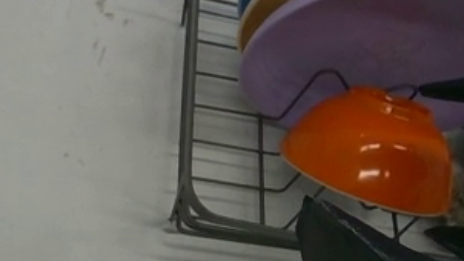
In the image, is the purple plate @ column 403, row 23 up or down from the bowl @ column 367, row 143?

Up

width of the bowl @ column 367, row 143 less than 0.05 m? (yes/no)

No

